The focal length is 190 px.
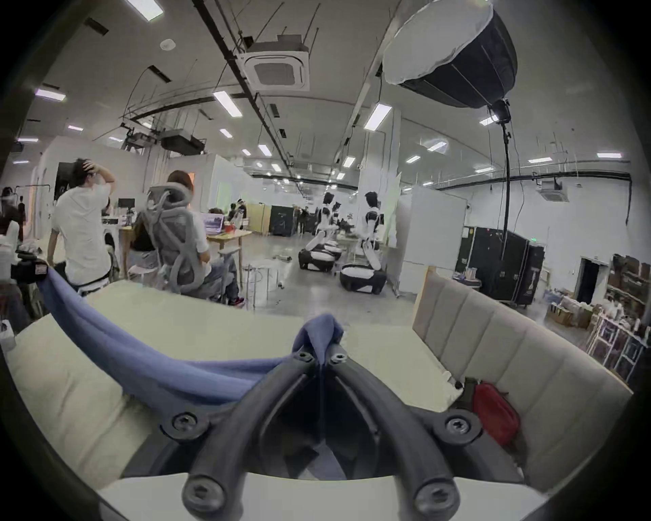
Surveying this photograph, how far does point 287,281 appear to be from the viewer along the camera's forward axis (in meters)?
2.92

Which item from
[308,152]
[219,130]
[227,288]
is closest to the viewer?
[227,288]

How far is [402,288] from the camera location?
2.92 metres

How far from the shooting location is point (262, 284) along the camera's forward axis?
2611mm

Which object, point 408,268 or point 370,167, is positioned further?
point 370,167

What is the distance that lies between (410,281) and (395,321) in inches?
40.84

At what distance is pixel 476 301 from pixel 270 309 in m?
1.87

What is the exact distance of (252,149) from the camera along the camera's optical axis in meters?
6.54

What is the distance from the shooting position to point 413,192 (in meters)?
2.61

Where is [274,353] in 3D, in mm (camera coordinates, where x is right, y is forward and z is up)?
(-195, 667, -353)

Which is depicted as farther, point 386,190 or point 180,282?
point 386,190

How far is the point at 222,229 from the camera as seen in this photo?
184.7cm

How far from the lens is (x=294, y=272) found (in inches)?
134.38

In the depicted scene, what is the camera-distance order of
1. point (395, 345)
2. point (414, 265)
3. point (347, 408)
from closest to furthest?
point (347, 408)
point (395, 345)
point (414, 265)

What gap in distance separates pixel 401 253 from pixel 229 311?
2.70 m

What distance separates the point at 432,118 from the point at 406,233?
4.75 meters

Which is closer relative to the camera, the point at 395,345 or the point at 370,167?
the point at 395,345

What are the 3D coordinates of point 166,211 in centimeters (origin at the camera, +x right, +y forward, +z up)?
(-89.2, 81.8, 27.5)

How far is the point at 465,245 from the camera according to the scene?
366.2cm

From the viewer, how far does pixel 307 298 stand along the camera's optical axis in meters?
2.42

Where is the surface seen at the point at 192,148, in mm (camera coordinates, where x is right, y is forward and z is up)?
(-4574, 4842, 3842)

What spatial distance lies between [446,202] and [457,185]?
5.50m

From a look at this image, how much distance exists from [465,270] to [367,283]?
2589mm
